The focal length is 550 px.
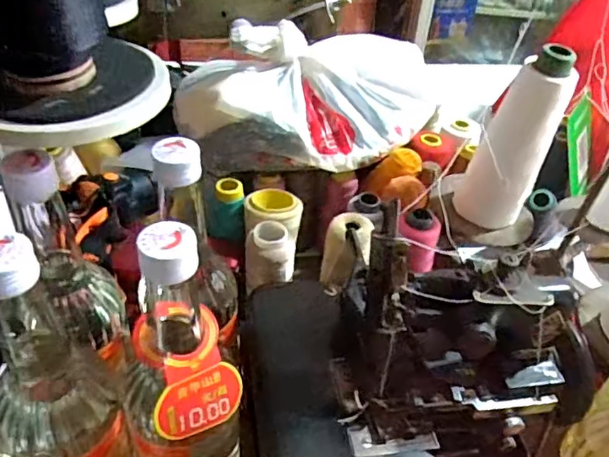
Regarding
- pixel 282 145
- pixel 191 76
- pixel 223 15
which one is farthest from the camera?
pixel 223 15

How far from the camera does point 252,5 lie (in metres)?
0.739

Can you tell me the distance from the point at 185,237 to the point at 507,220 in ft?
1.237

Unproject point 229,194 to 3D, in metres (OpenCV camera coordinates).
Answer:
(-0.072, -0.033, 0.525)

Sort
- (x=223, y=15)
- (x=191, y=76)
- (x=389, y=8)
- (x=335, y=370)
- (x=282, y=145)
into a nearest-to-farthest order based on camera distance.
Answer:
(x=335, y=370) < (x=282, y=145) < (x=191, y=76) < (x=223, y=15) < (x=389, y=8)

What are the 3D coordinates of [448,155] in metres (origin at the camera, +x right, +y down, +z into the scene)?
(0.165, -0.084, 0.627)

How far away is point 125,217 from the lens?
0.505 metres

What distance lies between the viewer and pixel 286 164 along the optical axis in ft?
1.778

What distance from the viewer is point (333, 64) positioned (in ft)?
1.869

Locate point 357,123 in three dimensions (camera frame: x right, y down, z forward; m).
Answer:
(0.055, -0.109, 0.565)

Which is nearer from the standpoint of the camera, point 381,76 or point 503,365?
point 503,365

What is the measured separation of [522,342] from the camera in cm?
37.3

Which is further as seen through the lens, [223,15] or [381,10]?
[381,10]

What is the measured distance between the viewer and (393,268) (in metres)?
0.318

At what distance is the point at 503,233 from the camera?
57.2cm

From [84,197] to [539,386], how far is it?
404 mm

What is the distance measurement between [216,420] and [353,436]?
0.087m

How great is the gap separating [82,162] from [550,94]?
1.542 ft

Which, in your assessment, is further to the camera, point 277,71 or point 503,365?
point 277,71

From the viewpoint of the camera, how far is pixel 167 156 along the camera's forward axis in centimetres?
33.2

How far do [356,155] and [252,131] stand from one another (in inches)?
4.33

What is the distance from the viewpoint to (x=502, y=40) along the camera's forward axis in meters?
1.705

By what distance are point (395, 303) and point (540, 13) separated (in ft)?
5.196
